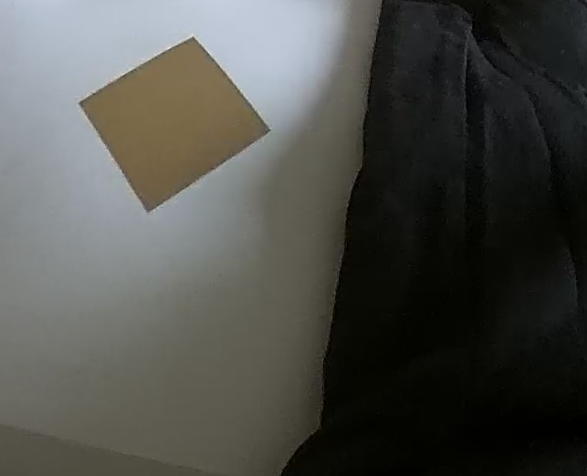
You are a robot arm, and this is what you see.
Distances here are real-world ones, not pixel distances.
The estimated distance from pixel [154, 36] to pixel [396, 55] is 7.5 cm.
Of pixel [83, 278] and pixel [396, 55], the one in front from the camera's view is pixel [83, 278].
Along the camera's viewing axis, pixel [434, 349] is 15.7 cm out.
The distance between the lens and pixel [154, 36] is 20.6 cm.
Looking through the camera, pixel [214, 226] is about 18.0 cm away.
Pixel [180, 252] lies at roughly 17.6 cm from the camera.
